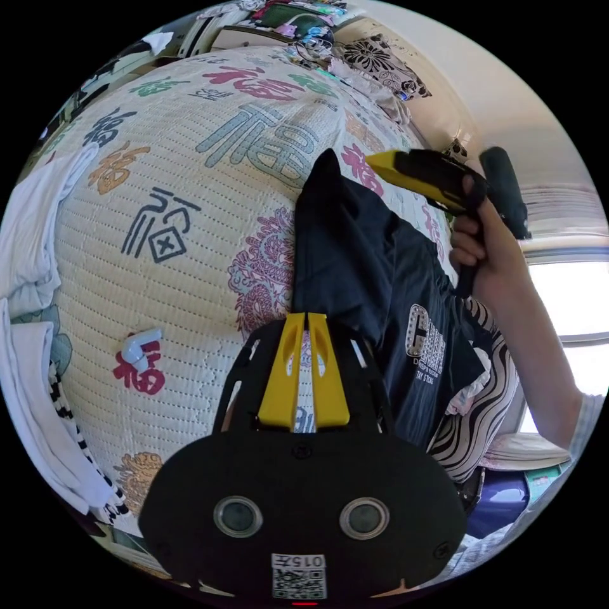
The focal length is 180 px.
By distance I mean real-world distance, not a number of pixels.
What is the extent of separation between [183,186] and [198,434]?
258mm

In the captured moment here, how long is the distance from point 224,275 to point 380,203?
0.315 meters

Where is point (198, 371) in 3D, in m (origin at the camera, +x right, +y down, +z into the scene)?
(-0.104, 0.057, 0.147)

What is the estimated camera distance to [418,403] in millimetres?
398

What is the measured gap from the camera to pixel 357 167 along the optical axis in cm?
30.1

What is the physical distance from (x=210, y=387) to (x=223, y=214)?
177 millimetres

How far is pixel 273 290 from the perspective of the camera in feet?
0.625

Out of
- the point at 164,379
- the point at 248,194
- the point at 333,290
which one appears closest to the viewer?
the point at 164,379

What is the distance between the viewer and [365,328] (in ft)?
0.816

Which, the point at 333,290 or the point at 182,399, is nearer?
the point at 182,399

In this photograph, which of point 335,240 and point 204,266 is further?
point 335,240

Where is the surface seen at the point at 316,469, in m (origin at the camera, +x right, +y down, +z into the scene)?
(0.003, 0.047, 0.041)

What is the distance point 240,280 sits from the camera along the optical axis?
17.0cm

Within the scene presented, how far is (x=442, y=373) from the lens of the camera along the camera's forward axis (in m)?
0.544

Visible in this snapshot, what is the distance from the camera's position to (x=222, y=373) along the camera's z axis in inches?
6.27

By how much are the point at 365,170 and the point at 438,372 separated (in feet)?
2.186

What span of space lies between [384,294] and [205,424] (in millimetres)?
304

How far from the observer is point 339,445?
0.154ft

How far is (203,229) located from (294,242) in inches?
4.13

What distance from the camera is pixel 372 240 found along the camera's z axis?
0.955 ft

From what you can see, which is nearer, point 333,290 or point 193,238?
point 193,238

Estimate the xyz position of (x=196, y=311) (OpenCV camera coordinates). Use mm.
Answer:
(-102, 0, 147)

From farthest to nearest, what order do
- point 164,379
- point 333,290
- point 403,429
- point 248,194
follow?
point 403,429, point 333,290, point 248,194, point 164,379
